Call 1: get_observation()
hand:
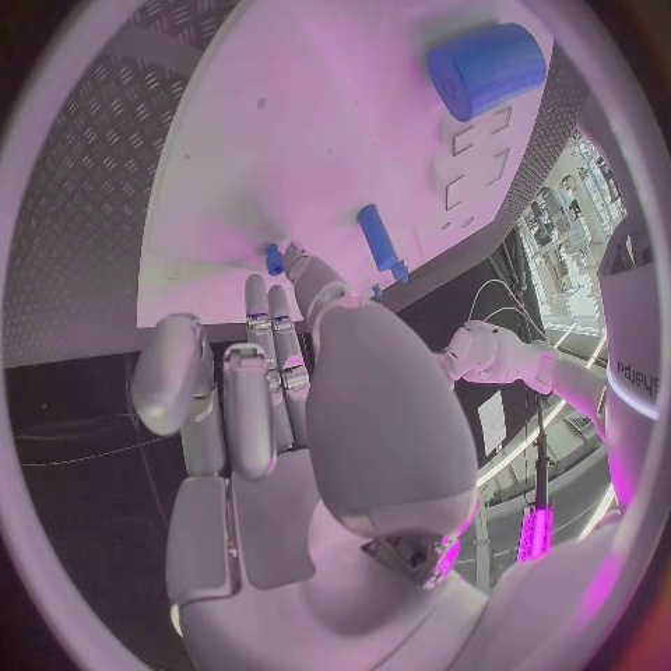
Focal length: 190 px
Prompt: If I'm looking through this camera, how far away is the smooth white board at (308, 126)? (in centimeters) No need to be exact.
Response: 7

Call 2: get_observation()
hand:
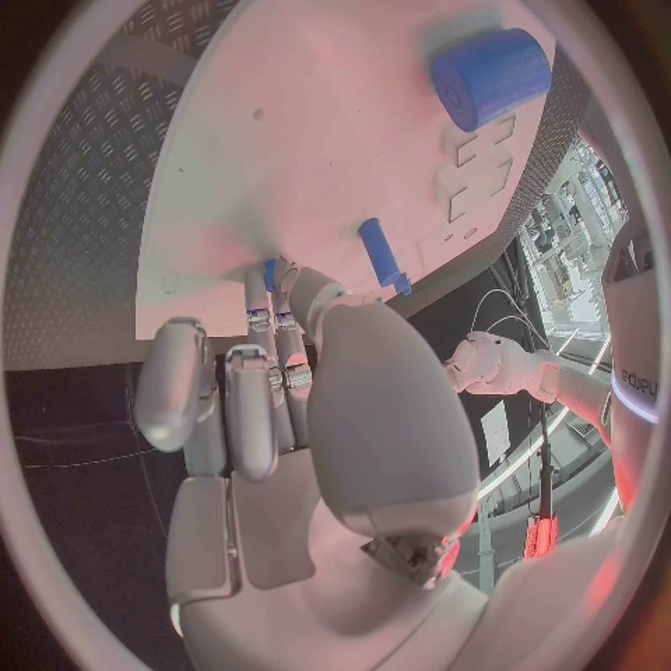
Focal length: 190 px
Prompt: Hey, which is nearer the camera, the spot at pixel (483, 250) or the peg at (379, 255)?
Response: peg at (379, 255)

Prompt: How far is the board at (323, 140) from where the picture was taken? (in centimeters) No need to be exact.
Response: 7

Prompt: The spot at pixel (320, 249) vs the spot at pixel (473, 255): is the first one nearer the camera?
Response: yes

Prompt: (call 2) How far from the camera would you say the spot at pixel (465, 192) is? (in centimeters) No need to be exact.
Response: 11

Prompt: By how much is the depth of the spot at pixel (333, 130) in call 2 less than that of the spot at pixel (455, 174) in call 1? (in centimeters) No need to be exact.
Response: 4

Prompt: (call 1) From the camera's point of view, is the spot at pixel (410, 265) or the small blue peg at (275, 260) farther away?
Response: spot at pixel (410, 265)

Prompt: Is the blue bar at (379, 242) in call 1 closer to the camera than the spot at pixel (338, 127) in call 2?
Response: no

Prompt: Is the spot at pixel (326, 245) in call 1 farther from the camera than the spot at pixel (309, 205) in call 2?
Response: yes

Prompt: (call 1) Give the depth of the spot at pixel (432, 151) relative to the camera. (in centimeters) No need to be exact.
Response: 10

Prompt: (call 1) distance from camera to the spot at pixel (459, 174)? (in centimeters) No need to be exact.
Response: 11

